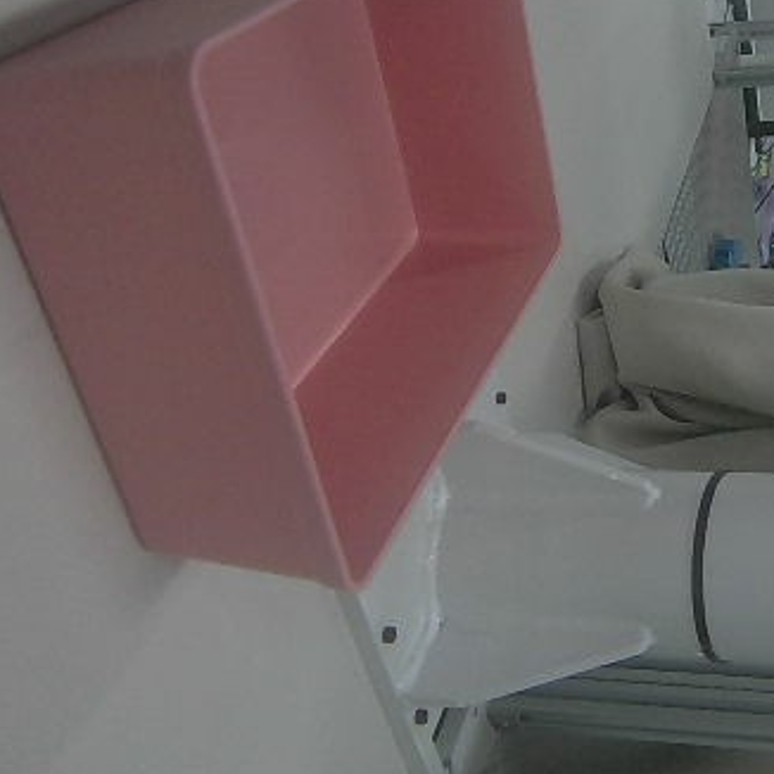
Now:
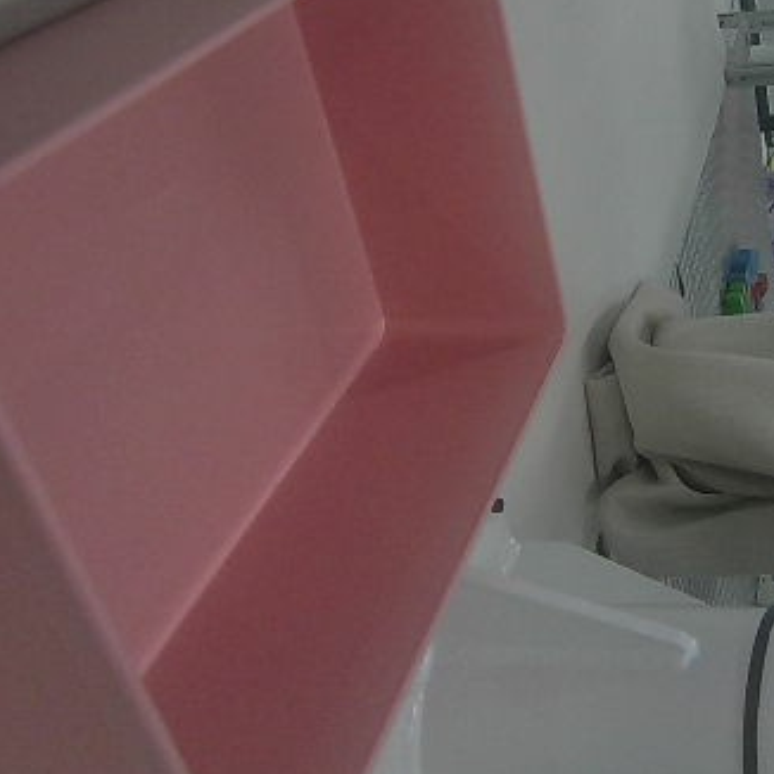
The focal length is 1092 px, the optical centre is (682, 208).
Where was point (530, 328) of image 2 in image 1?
[533, 238]
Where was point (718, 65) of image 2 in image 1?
[706, 65]
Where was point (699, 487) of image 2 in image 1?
[673, 416]
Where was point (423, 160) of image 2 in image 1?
[454, 98]
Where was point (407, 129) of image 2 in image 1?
[442, 73]
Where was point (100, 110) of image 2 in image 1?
[276, 5]
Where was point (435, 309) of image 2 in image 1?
[458, 221]
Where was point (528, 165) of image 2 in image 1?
[535, 103]
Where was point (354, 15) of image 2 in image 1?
out of view
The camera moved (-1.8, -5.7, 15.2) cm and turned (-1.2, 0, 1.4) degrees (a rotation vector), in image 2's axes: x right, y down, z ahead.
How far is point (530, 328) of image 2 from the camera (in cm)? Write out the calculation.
In image 1: (533, 238)
Lens distortion: small
Without the rotation = (533, 238) rotated by (1.2, 0, -1.4) degrees = (534, 219)
Parallax in y = 219 − 328 = -109 px
Pixels from centre = 219 − 208 = 11 px
Depth = (focal length × move down − pixels from centre × move ahead) / parallax = (1092 × (-5.7) − 11 × 15.2) / (-109) = (-6224.4 − 167.2) / (-109) = -6391.6 / (-109) = 58.6 cm
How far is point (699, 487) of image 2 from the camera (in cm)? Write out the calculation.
In image 1: (673, 416)
Lens distortion: small
Without the rotation = (673, 416) rotated by (1.2, 0, -1.4) degrees = (678, 393)
Parallax in y = 393 − 487 = -94 px
Pixels from centre = 393 − 208 = 185 px
Depth = (focal length × move down − pixels from centre × move ahead) / parallax = (1092 × (-5.7) − 185 × 15.2) / (-94) = (-6224.4 − 2812) / (-94) = -9036.4 / (-94) = 96.1 cm
